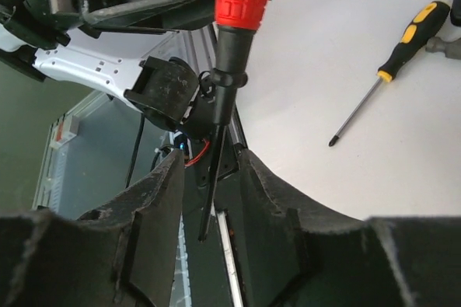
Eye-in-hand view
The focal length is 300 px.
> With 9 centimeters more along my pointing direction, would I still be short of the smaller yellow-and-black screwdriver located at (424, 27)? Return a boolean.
true
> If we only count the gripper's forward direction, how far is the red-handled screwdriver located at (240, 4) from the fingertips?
2.3 centimeters
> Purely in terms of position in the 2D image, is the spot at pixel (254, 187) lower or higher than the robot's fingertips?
lower
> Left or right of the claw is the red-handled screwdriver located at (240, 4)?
right
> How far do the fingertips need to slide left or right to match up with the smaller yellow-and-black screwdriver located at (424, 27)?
right: 23.2 centimeters
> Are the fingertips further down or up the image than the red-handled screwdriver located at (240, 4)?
down
